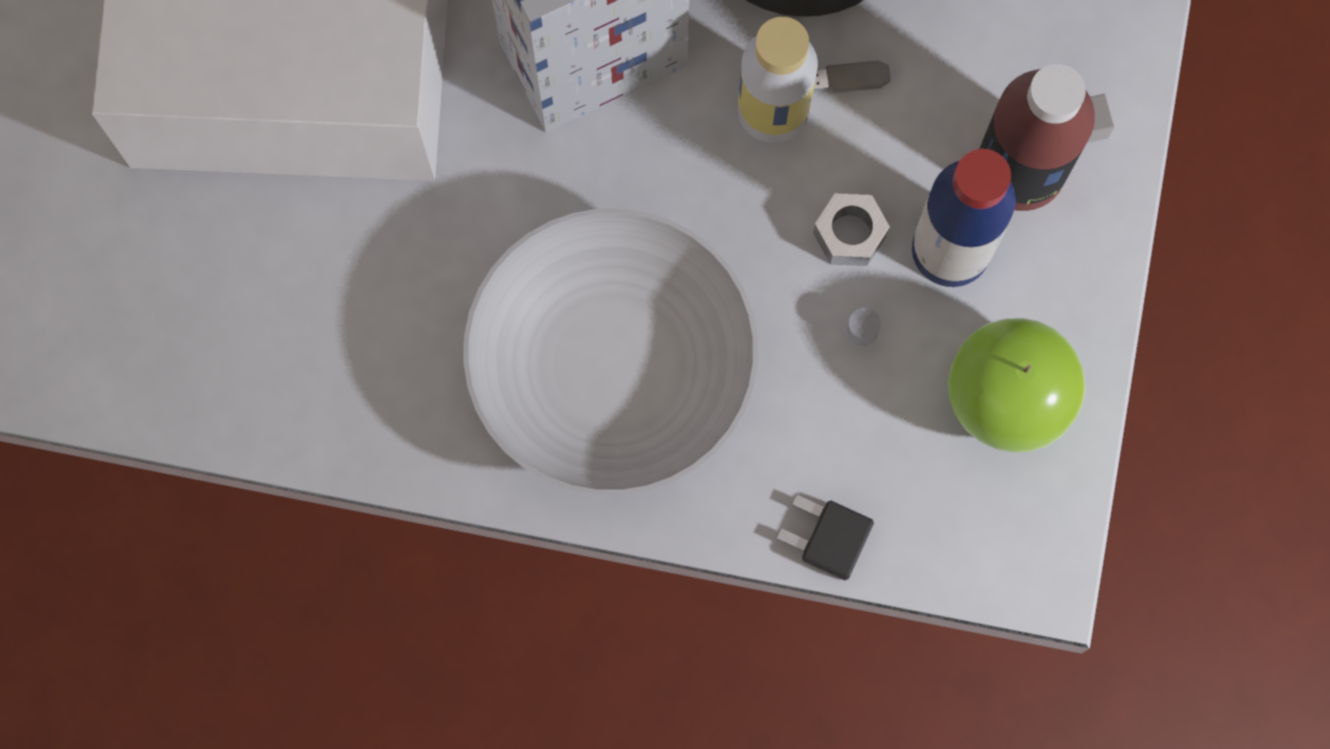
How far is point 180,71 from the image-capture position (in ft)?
4.338

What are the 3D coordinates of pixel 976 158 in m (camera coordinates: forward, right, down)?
(1.264, 0.169, -0.117)

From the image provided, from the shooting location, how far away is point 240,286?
1.397 metres

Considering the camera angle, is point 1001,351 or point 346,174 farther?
point 346,174

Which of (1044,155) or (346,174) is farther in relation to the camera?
(346,174)

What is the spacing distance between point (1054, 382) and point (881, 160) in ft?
0.626

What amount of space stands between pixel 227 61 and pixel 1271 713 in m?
1.309

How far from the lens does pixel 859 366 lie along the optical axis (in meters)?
1.386

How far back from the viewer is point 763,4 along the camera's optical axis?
142.5 centimetres

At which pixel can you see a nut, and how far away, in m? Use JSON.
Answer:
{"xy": [860, 210], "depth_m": 1.393}

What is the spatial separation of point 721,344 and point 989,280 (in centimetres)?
16.8

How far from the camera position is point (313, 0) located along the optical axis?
133.2 cm

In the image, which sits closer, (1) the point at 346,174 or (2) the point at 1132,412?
(1) the point at 346,174

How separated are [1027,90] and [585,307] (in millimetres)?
291

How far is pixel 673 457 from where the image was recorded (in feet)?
4.436

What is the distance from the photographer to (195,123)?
1325mm

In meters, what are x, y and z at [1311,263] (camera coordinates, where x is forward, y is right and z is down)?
(2.308, 0.641, -0.110)

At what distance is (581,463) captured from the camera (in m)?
1.357
